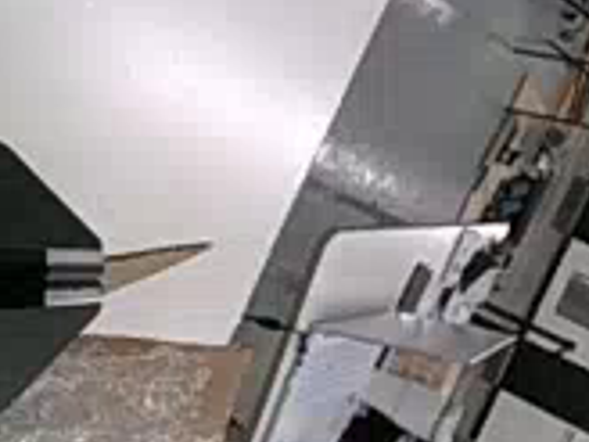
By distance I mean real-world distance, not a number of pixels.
[INFO] the spot at (465, 109)–the spot at (55, 95) distance: 370.1 centimetres
[INFO] the spot at (267, 296)–the spot at (202, 34) distance: 234.9 centimetres
[INFO] the spot at (429, 346)–the spot at (483, 267) distance: 76.2 centimetres
[INFO] depth reading for the spot at (465, 109): 393.1 centimetres
[INFO] closer to viewer the spot at (483, 267) vs the spot at (202, 34): the spot at (202, 34)
